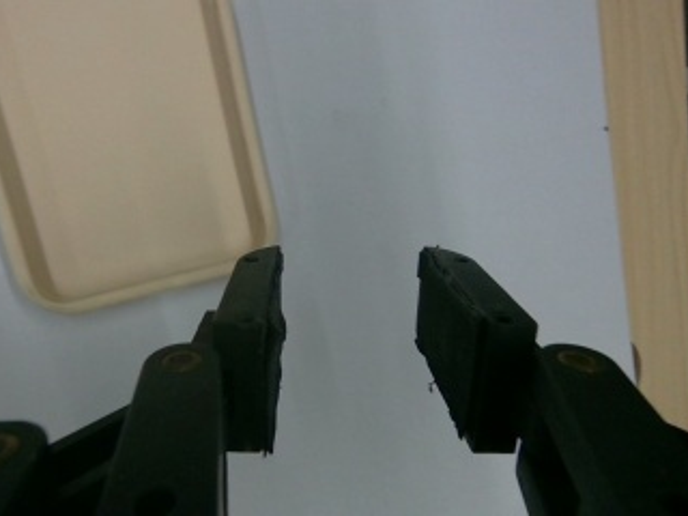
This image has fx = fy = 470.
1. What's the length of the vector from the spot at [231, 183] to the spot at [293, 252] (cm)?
They're about 3.4 cm apart.
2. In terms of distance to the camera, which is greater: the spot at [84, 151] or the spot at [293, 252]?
Probably the spot at [293, 252].
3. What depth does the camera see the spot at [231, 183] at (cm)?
Approximately 16.1 cm.
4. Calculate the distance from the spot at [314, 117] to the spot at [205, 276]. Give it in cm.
Straight line: 7.0 cm.
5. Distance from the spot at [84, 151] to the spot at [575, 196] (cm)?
Somewhere around 21.2 cm.
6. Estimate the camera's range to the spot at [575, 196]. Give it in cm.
Maybe 23.1 cm.
